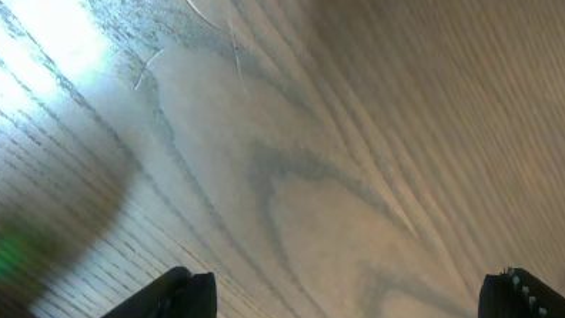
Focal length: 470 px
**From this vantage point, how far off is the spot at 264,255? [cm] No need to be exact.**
Looks like 27 cm.

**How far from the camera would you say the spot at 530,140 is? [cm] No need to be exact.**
Roughly 25 cm.

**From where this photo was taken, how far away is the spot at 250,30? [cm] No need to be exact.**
21 cm, roughly.

